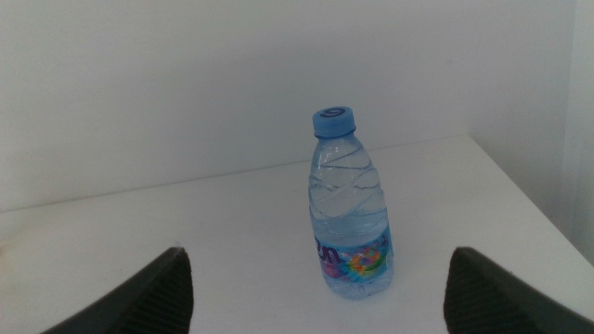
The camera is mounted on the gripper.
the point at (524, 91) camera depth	60.5 cm.
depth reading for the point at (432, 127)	63.6 cm.
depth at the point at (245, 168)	67.5 cm.
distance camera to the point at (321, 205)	33.8 cm.
